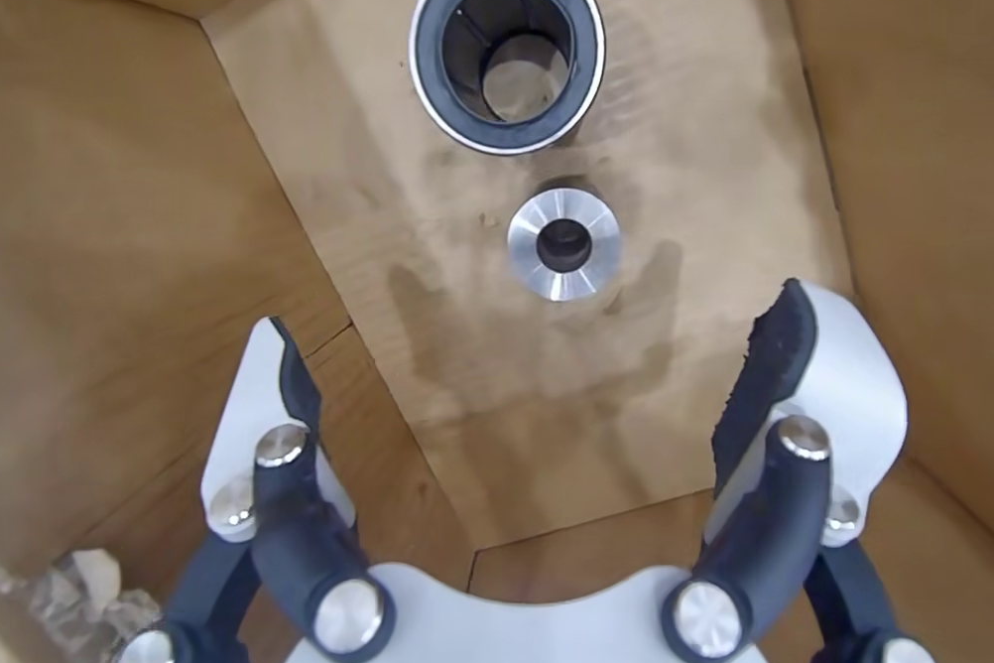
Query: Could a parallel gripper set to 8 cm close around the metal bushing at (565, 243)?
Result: yep
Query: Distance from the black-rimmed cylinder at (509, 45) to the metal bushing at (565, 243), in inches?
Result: Straight line: 3.3 in.
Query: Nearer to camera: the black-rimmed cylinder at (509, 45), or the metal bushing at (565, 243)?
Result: I'd say the metal bushing.
